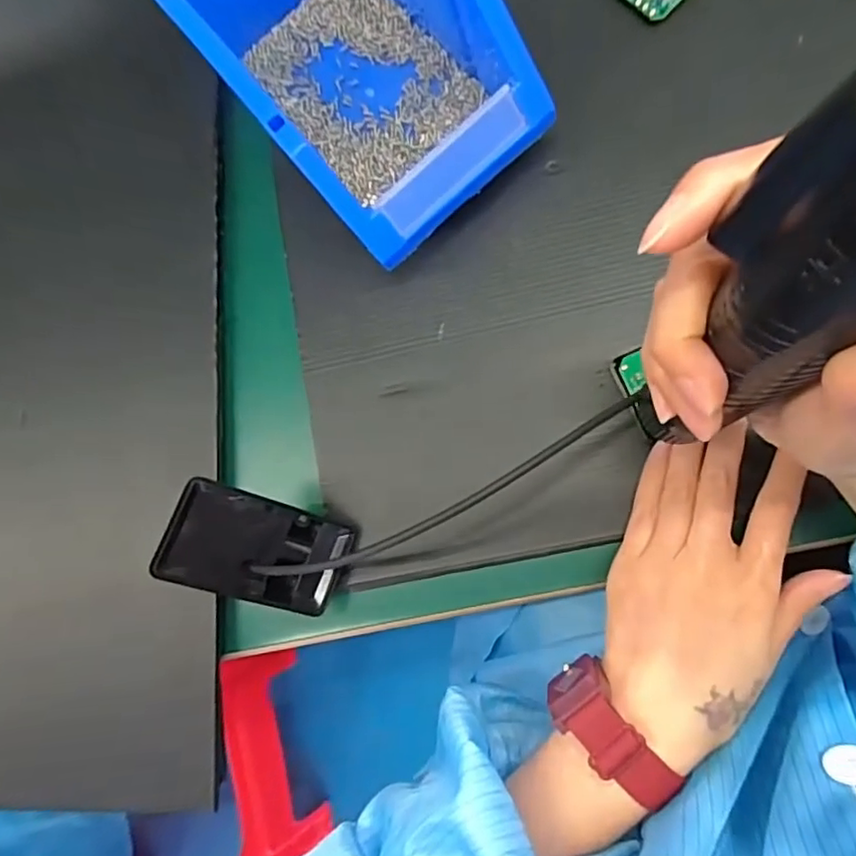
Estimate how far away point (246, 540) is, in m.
0.291
